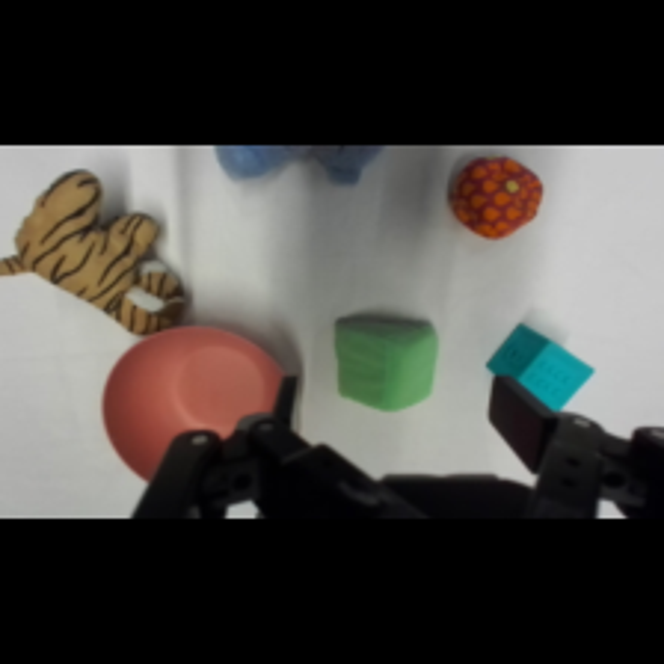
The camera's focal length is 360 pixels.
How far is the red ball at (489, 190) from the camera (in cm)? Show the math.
True span: about 6.5 cm
Opposite edges: (465, 166), (524, 224)
Span in pixels = sqrt((524 - 465)^2 + (224 - 166)^2) = 83 px
Depth = focal length * true span / span in pixels = 360 * 6.5 / 83 = 28.2 cm
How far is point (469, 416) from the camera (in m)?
0.39
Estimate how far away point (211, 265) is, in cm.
33.4
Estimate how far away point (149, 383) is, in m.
0.35
